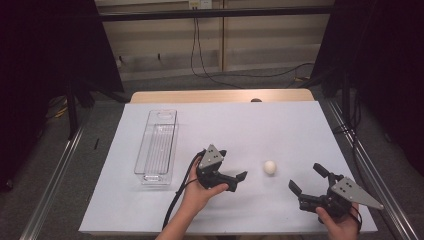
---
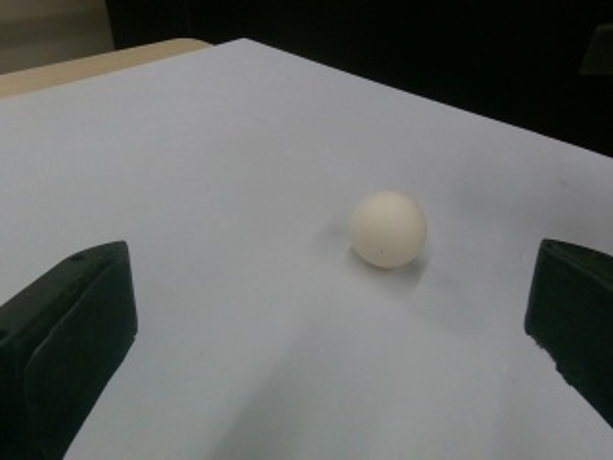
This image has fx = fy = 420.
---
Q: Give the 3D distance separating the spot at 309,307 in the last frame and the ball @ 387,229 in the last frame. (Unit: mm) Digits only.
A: 55
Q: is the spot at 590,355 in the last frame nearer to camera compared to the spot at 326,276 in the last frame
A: yep
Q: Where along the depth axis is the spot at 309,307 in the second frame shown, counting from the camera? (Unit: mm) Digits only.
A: 202
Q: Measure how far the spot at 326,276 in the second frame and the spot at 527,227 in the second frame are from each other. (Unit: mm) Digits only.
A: 154
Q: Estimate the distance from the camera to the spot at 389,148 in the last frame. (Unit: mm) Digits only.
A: 344
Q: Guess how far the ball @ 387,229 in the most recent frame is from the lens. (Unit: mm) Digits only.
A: 208
